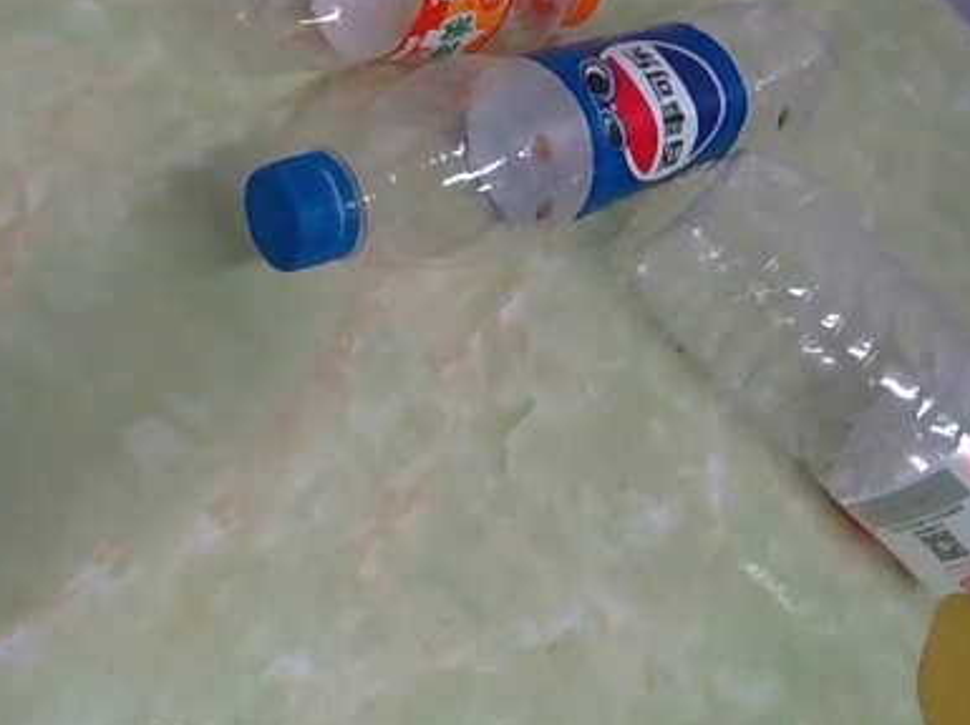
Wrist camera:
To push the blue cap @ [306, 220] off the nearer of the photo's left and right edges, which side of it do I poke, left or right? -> Right
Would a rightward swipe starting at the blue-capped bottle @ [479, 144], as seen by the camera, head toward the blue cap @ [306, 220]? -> No
